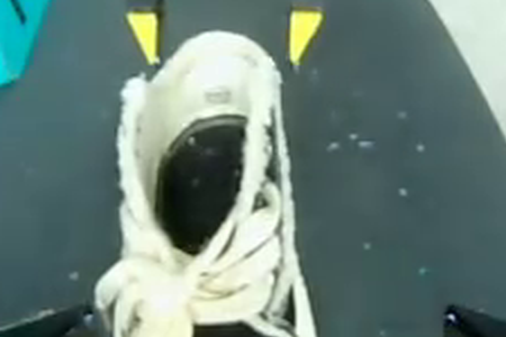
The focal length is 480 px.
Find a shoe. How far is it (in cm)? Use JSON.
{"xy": [201, 299], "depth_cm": 17.9}
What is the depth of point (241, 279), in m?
0.18
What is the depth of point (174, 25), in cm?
41.2
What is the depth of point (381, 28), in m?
0.39
